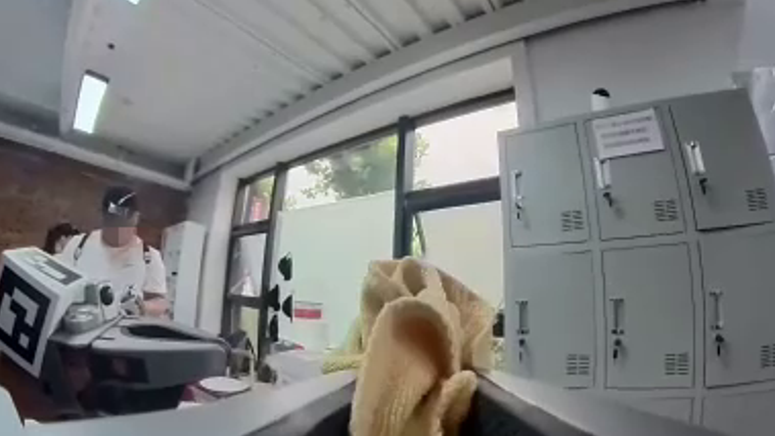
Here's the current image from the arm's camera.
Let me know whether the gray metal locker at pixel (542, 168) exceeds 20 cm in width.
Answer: yep
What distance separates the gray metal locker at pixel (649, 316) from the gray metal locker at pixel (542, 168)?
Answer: ~59 cm
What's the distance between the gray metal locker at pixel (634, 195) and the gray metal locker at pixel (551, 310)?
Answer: ~45 cm
